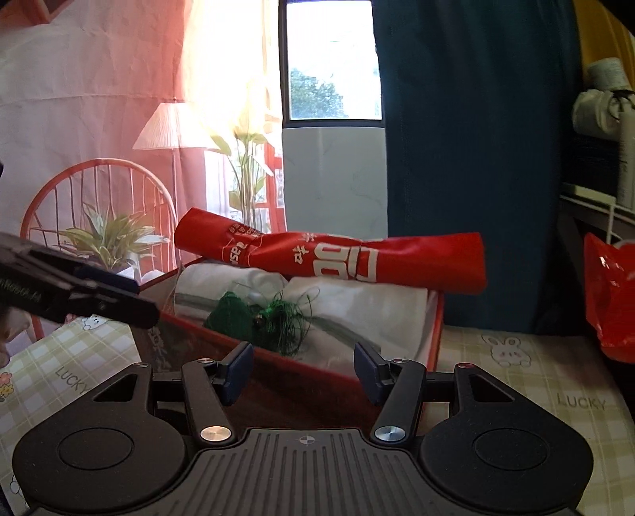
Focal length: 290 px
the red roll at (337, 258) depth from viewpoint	30.0 centimetres
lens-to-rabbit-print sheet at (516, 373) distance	31.3 centimetres
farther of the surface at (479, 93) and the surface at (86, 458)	The surface at (479, 93)
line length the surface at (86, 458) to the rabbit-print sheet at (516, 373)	44.3 centimetres
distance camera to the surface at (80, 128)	40.3 centimetres
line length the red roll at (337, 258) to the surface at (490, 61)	36.0 centimetres
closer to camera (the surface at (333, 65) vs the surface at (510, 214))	The surface at (510, 214)
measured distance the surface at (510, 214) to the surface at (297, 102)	195.5 centimetres
